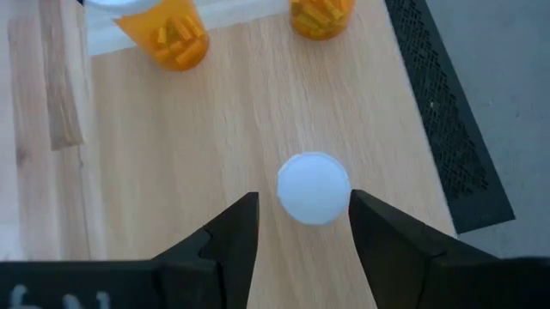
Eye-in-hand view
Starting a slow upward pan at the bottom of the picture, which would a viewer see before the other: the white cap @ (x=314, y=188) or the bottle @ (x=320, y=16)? the white cap
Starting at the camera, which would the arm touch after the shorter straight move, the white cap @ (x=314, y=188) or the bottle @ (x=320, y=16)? the white cap
